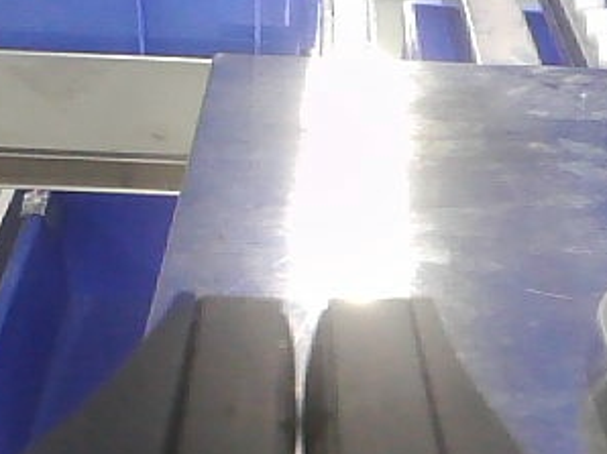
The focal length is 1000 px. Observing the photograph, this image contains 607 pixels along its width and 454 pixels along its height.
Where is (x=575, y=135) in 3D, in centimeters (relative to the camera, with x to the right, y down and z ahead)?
(12.8, -4.4, 47.8)

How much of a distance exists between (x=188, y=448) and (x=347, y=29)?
539 millimetres

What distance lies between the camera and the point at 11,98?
1.888 ft

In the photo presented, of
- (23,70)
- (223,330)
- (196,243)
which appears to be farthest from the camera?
(23,70)

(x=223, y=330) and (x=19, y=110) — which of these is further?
(x=19, y=110)

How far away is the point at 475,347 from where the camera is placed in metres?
0.344

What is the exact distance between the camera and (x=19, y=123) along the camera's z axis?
0.587m

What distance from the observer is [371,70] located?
0.528 m

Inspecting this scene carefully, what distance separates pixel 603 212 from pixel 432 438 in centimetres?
34.7

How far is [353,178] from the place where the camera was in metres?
0.435

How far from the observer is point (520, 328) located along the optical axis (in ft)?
1.162

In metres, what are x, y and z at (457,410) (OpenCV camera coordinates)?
(0.014, 0.017, 0.098)

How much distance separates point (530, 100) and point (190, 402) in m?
0.435

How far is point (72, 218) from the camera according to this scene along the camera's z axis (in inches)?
43.16

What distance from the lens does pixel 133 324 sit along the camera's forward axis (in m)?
1.135

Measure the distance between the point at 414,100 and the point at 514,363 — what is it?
19.3 centimetres

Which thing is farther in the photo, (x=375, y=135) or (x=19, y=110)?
(x=19, y=110)

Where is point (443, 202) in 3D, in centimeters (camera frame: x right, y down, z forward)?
(5.8, -1.0, 42.2)

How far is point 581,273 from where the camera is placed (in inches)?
15.12

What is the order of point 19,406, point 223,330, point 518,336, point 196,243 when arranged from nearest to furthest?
point 223,330
point 518,336
point 196,243
point 19,406

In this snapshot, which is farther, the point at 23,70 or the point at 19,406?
the point at 19,406

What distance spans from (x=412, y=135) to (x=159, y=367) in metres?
0.379
